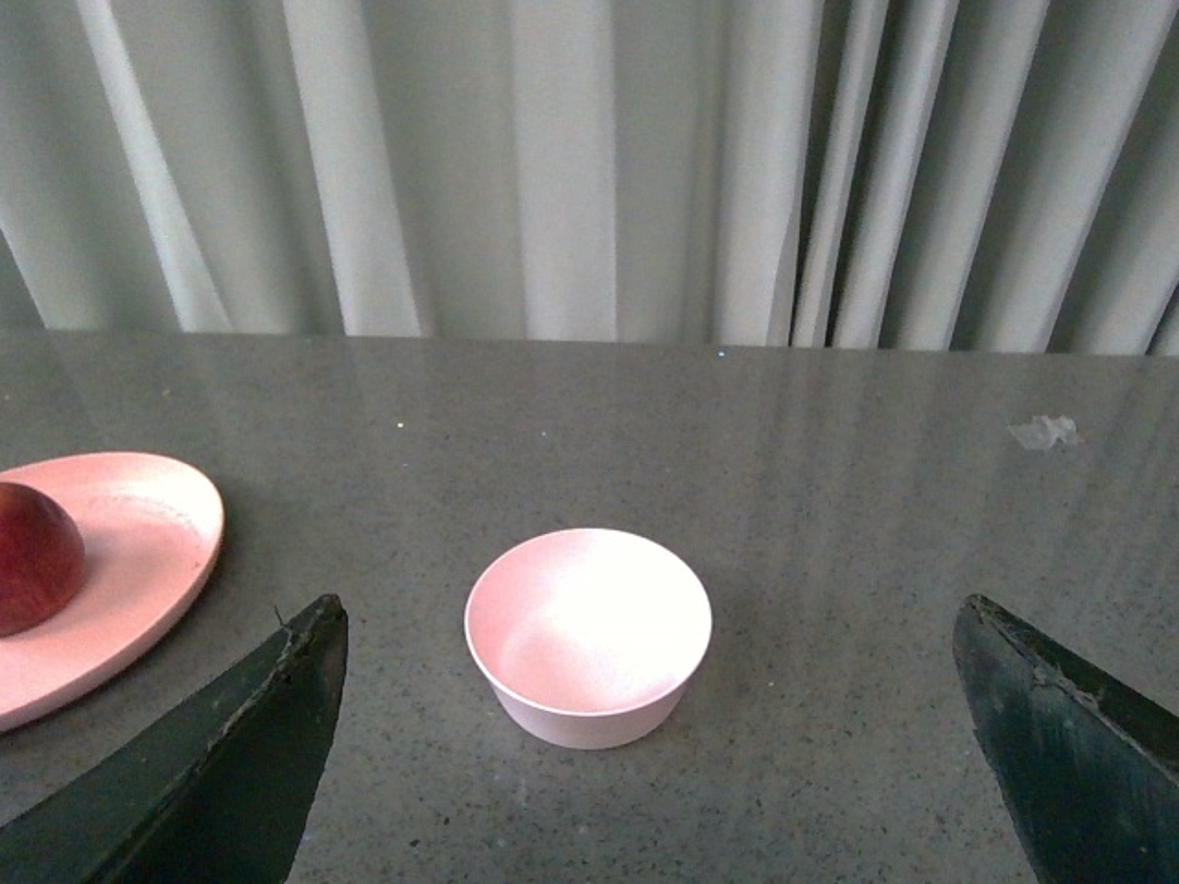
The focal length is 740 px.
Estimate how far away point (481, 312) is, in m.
0.743
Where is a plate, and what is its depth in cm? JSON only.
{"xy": [129, 555], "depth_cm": 45.2}
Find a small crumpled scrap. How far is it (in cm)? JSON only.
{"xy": [1045, 433], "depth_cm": 58.4}
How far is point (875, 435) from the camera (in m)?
0.583
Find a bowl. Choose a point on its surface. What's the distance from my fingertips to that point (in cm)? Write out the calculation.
Where the fingertips would meet: at (647, 615), depth ≈ 10.0 cm
Bowl: at (586, 636), depth ≈ 40.2 cm
Forward = object depth − fingertip depth = 40.2 − 10.0 = 30.2 cm
Right of the fingertips ≈ -1.0 cm
Down from the fingertips ≈ 7.9 cm
Distance = √(forward² + right² + down²) = √(30.2² + (-1.0)² + 7.9²) = 31.2 cm
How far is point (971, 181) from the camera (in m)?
0.597
